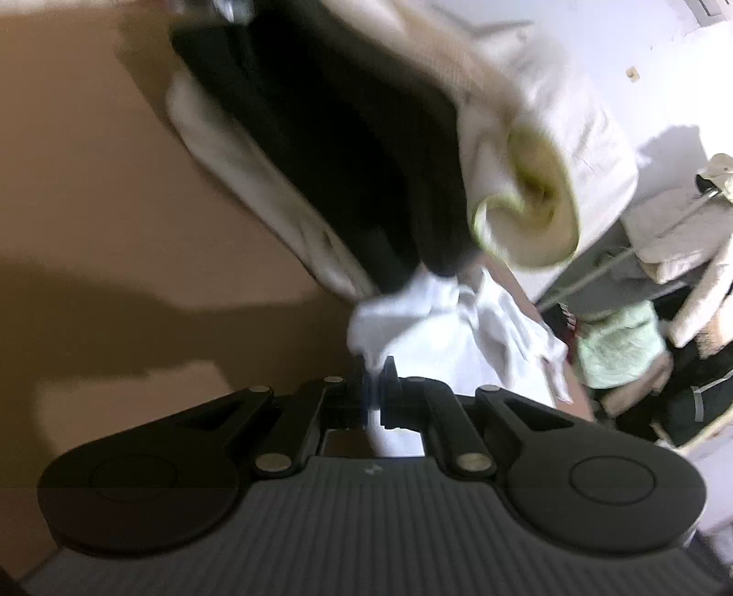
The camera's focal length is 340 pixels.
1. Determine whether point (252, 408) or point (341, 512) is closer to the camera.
Point (341, 512)
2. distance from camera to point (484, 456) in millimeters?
63 mm
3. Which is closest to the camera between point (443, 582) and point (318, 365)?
Point (443, 582)
